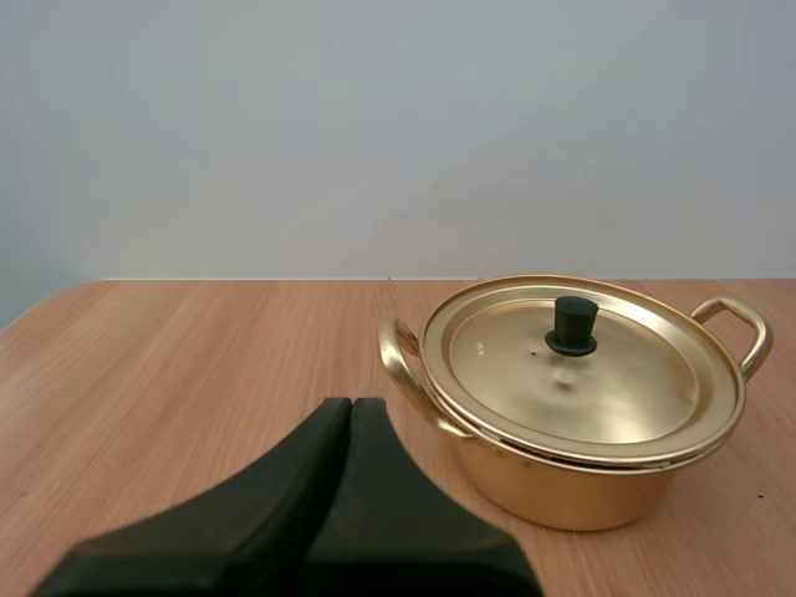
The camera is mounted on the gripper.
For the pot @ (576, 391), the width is 16 cm.
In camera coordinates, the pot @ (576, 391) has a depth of 24 cm.
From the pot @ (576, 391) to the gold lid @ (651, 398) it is 4 cm.
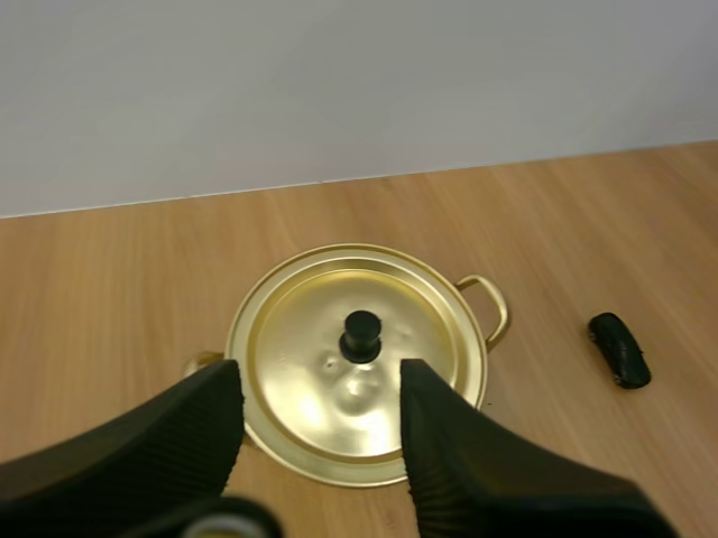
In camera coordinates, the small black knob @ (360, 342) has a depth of 26 cm.
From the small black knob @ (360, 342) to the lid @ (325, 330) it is 4 cm.
